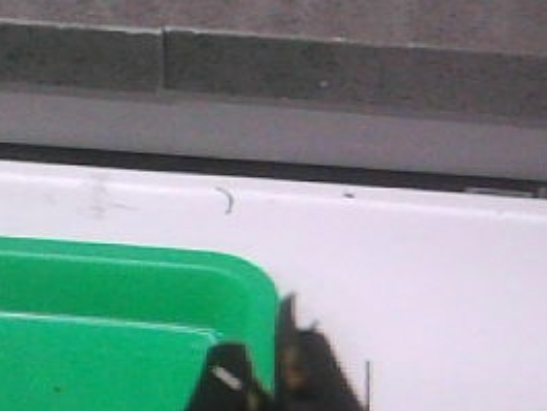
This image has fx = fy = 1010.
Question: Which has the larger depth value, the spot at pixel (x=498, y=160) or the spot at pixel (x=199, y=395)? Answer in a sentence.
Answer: Given the spot at pixel (x=498, y=160) and the spot at pixel (x=199, y=395), the farther one from the lens is the spot at pixel (x=498, y=160).

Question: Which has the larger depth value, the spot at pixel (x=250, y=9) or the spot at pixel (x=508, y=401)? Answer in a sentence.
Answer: Given the spot at pixel (x=250, y=9) and the spot at pixel (x=508, y=401), the farther one from the lens is the spot at pixel (x=250, y=9).

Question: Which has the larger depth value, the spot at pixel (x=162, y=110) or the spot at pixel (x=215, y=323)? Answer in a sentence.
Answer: Given the spot at pixel (x=162, y=110) and the spot at pixel (x=215, y=323), the farther one from the lens is the spot at pixel (x=162, y=110).

